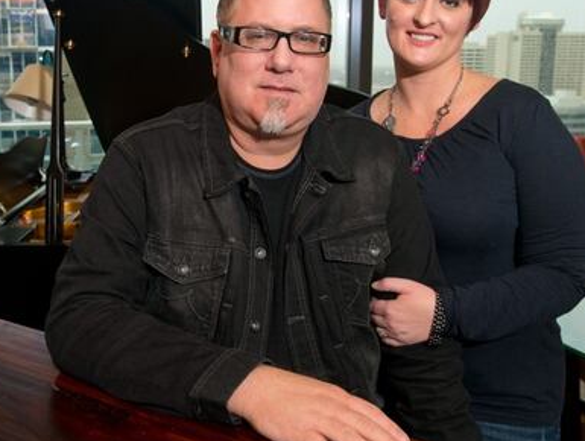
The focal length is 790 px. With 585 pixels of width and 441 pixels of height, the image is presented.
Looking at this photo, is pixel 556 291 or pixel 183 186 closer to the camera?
pixel 183 186

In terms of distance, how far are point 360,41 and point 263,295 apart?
3.99 m

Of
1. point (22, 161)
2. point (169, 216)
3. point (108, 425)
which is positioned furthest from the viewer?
point (22, 161)

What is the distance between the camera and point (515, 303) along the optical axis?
1.29 metres

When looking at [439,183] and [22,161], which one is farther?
[22,161]

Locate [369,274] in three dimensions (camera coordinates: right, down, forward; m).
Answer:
(0.11, 0.08, 1.13)

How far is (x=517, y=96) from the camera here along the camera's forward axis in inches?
54.4

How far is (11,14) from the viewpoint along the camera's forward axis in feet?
14.8

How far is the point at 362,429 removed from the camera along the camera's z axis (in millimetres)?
809

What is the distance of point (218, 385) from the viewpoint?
88 centimetres

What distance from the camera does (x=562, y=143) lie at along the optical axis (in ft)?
4.40

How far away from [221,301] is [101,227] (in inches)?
7.3

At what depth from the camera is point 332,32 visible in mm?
1094

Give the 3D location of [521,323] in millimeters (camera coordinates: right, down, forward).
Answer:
(375, 168, 1294)

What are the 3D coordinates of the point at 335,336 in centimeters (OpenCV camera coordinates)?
(6, 16, 110)

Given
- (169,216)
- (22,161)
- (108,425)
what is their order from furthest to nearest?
(22,161)
(169,216)
(108,425)

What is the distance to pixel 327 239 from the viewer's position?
3.58 feet

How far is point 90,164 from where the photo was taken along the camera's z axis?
506 centimetres

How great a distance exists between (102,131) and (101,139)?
0.05 metres

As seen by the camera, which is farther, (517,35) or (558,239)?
(517,35)

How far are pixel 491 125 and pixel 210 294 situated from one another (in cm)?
60

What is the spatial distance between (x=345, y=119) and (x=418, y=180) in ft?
0.77

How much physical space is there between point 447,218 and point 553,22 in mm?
4606
